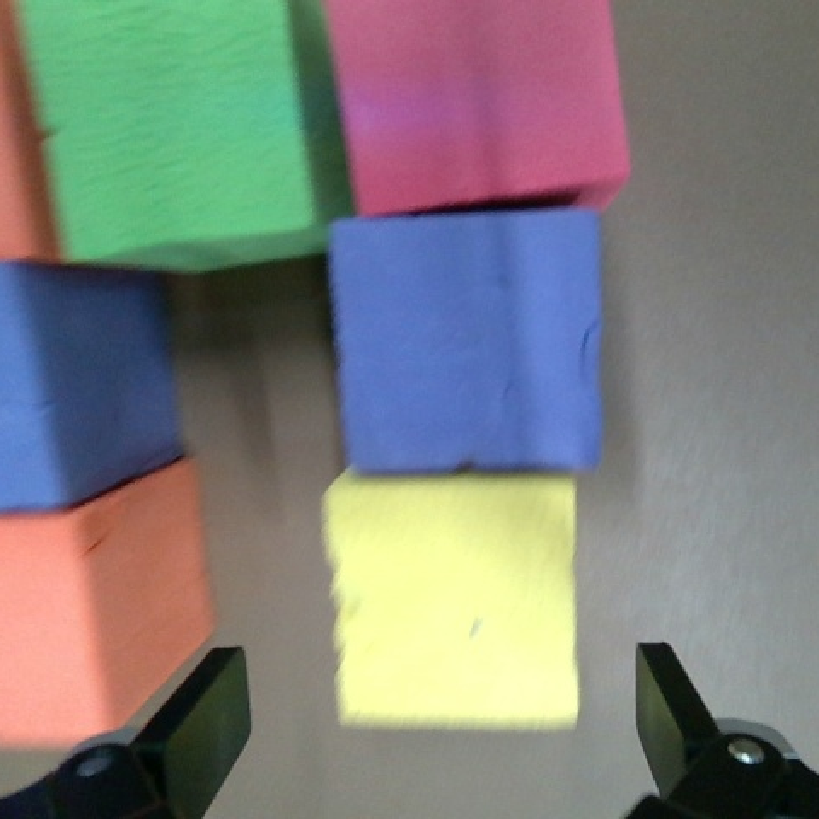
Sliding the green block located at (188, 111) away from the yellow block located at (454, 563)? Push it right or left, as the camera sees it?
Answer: left
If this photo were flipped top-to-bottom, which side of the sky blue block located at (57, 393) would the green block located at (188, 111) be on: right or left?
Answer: right
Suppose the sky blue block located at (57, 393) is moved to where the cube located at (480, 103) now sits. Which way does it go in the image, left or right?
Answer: right
